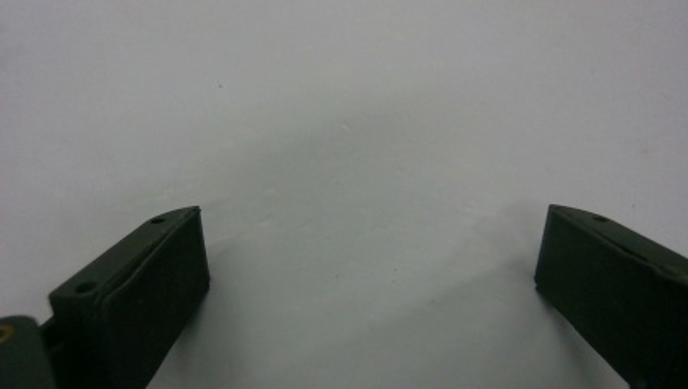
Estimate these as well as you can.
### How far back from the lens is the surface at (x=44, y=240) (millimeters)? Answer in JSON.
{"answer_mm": 106}

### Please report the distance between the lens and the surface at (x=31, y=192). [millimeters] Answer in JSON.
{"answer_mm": 112}

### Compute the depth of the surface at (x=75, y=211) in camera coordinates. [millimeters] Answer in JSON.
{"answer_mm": 110}

